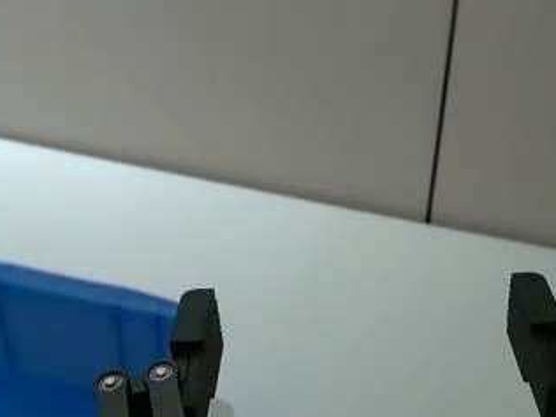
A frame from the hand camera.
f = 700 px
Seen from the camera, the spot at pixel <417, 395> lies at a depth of 0.419 m.
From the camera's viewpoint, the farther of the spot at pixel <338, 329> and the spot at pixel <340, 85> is the spot at pixel <340, 85>.
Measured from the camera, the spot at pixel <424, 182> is 0.559 m away.
